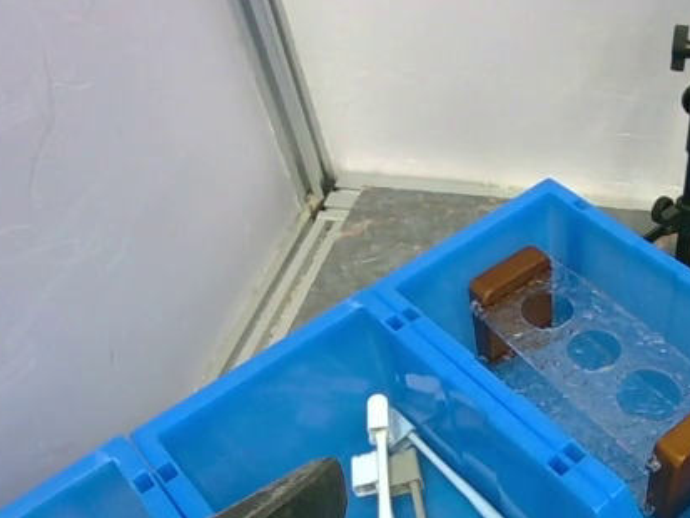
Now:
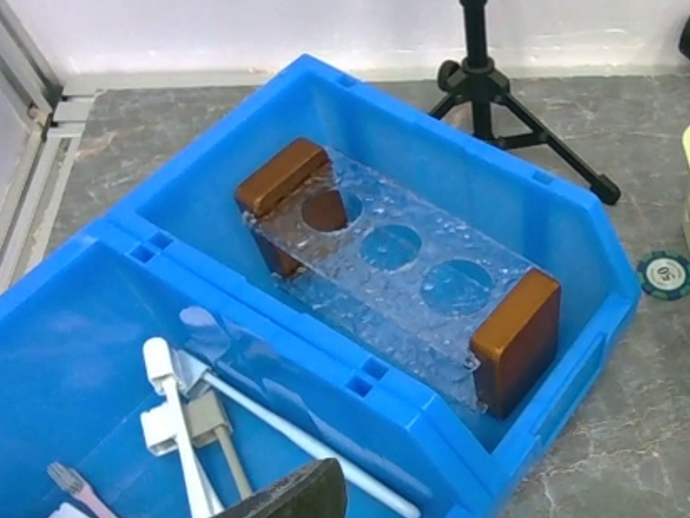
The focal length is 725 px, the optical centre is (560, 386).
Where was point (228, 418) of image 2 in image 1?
[422, 475]
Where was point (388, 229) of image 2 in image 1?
[589, 334]
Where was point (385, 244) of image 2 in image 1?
[582, 346]
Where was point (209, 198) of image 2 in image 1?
[447, 285]
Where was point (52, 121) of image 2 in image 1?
[322, 206]
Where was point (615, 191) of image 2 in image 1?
out of view
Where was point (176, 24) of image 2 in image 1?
[437, 141]
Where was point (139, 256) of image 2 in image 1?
[392, 324]
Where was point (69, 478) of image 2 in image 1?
hidden
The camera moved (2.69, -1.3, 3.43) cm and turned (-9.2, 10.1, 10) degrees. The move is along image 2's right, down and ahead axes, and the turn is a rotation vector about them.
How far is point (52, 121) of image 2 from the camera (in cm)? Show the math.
In image 1: (322, 206)
Lens distortion: too large to triangulate
Depth ≈ 57.3 cm
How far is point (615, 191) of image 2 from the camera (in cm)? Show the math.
In image 1: out of view, so can't triangulate
Depth ≈ 51.2 cm
